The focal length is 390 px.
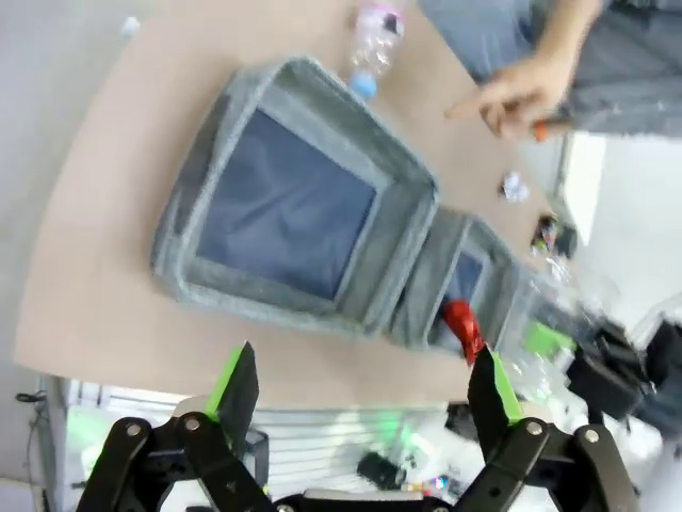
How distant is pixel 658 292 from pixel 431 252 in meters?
3.725

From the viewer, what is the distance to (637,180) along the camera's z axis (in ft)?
8.404

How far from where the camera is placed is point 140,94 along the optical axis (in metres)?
0.284

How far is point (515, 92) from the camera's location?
35.6 centimetres

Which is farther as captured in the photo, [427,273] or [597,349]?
[427,273]

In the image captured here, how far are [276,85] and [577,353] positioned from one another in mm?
351

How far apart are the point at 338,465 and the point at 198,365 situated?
0.602 metres

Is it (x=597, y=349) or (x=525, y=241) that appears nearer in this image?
(x=597, y=349)

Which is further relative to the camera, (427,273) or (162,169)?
(427,273)

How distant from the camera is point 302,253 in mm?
442

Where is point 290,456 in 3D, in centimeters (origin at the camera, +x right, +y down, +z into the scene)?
(-11.1, 39.3, 70.6)

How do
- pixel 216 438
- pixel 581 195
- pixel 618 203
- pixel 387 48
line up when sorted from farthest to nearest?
1. pixel 618 203
2. pixel 581 195
3. pixel 387 48
4. pixel 216 438

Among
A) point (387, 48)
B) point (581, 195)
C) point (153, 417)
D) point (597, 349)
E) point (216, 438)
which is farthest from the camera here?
point (581, 195)

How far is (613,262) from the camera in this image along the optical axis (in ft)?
10.726

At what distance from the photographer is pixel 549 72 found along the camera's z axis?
33.5 centimetres

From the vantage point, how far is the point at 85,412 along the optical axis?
413mm

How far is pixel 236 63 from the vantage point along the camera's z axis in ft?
1.111

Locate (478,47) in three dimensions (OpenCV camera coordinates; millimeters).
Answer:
(272, -435, 675)

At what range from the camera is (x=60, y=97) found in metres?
0.725

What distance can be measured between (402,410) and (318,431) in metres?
0.303

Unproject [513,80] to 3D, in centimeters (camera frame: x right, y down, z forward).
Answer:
(17.5, -18.8, 34.9)

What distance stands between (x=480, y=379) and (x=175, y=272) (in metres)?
0.230

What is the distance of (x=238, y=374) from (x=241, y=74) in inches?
10.96
